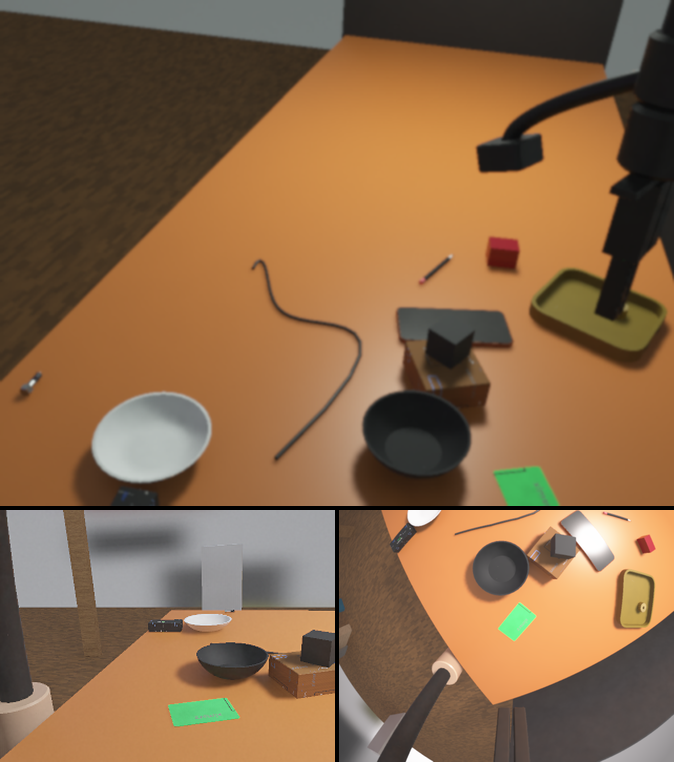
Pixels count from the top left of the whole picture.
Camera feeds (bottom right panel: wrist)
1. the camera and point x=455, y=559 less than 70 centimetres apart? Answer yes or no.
yes
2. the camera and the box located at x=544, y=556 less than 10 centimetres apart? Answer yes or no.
no
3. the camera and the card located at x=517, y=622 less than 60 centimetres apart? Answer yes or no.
yes
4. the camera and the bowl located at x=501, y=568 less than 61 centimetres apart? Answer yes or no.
yes
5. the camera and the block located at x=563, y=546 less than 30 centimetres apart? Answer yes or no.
yes
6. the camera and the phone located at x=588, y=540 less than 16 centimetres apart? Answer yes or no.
no
